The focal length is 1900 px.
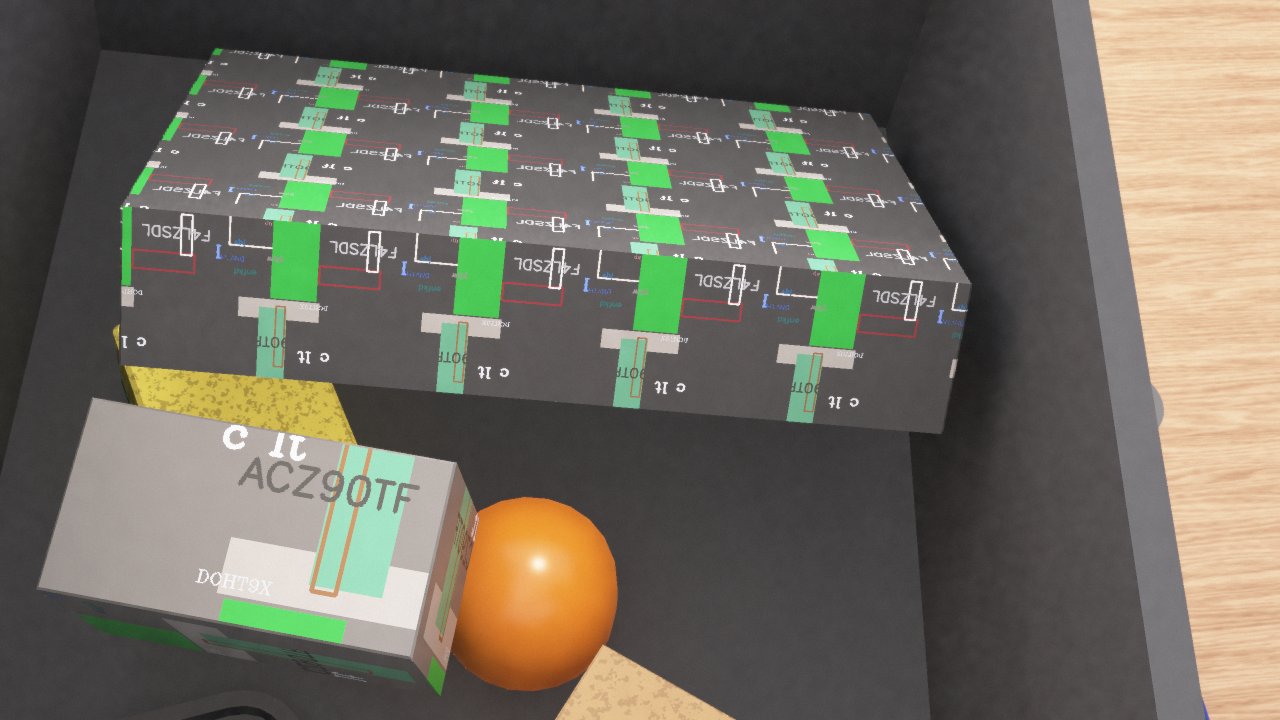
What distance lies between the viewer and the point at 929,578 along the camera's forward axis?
769mm

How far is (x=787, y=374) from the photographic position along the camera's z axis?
0.674 m

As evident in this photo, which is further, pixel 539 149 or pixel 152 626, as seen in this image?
pixel 539 149

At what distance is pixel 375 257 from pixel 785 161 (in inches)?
7.91

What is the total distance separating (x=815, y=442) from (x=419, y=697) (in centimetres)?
20.5

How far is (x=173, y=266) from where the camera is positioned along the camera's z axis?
2.117 ft

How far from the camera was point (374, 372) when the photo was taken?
0.665 metres

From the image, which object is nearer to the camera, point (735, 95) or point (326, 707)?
point (326, 707)

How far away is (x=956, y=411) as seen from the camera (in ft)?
2.461

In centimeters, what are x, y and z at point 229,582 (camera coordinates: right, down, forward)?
(-13.2, 7.2, 61.2)

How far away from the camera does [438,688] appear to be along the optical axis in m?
0.670

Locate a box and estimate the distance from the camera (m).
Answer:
[538,246], 0.650 m

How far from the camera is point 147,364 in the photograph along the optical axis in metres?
0.659

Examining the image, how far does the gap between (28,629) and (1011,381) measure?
1.242 ft

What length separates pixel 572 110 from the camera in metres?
0.806

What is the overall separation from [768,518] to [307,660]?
8.66 inches

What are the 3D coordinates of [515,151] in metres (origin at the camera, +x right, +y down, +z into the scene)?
(-0.049, -0.081, 0.744)

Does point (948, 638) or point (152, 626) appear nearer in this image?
point (152, 626)
